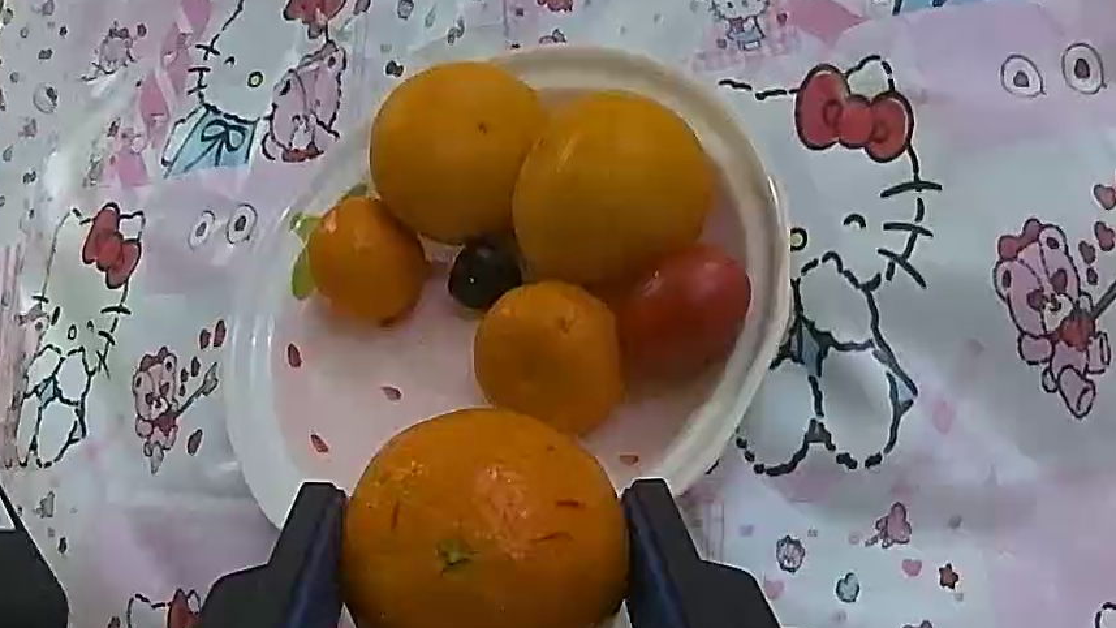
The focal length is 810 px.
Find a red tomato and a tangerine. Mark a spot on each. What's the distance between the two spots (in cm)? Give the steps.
Red tomato: pixel (679, 319), depth ≈ 21.0 cm
Tangerine: pixel (483, 525), depth ≈ 10.1 cm
Gap across the image ≈ 5.7 cm
Depth gap = 21.0 - 10.1 = 10.9 cm
Distance = √(gap across the image² + depth gap²) = √(5.7² + 10.9²) = 12.3 cm
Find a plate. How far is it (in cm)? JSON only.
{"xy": [317, 390], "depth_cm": 28.4}
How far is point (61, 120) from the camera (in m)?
0.432
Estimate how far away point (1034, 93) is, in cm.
19.4
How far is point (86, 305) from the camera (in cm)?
35.3
